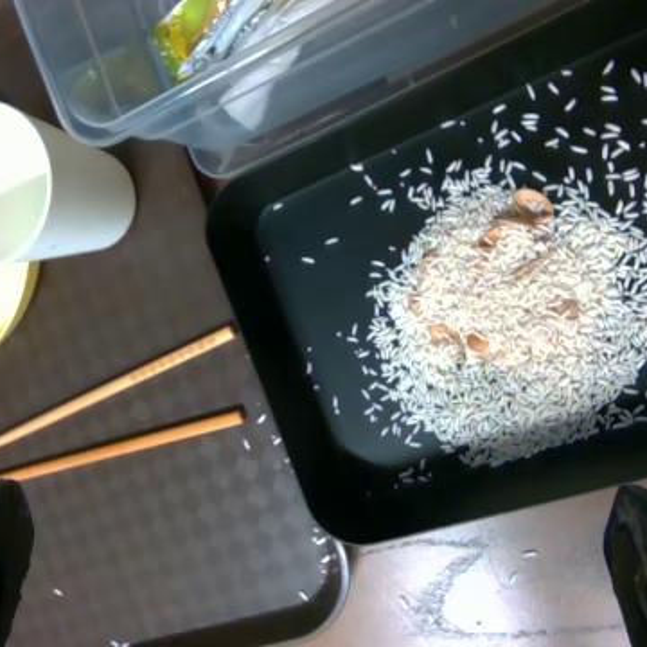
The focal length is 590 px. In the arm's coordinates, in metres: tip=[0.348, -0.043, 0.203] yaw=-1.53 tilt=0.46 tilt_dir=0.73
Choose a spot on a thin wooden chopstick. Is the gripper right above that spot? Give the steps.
Thin wooden chopstick: pixel (218, 338)
Spot straight below the gripper: (438, 357)
Error right in the picture ≈ -0.122 m
Error up in the picture ≈ 0.006 m
Picture right, in the arm's axes = (cos(yaw), sin(yaw)) = (cos(-1.53), sin(-1.53)) = (0.041, -0.999)
Picture up, in the arm's axes = (-sin(yaw), cos(yaw)) = (0.999, 0.041)
Move = error right × picture right + error up × picture up = -0.122 × (0.041, -0.999) + 0.006 × (0.999, 0.041) = (0.001, 0.122) m
Target = tip + move = (0.348, -0.043) + (0.001, 0.122) = (0.349, 0.079) m
Distance to move = √(0.001² + 0.122²) = 0.122 m
Lined up (within 0.02 m)? 0.122 ≥ 0.02, so no
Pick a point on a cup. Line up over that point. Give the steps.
Cup: pixel (26, 194)
Spot straight below the gripper: (438, 357)
Error right in the picture ≈ -0.204 m
Error up in the picture ≈ 0.082 m
Picture right, in the arm's axes = (cos(yaw), sin(yaw)) = (cos(-1.53), sin(-1.53)) = (0.041, -0.999)
Picture up, in the arm's axes = (-sin(yaw), cos(yaw)) = (0.999, 0.041)
Move = error right × picture right + error up × picture up = -0.204 × (0.041, -0.999) + 0.082 × (0.999, 0.041) = (0.074, 0.207) m
Target = tip + move = (0.348, -0.043) + (0.074, 0.207) = (0.422, 0.164) m
Distance to move = √(0.074² + 0.207²) = 0.220 m
Already lined up (within 0.02 m)? 0.220 ≥ 0.02, so no
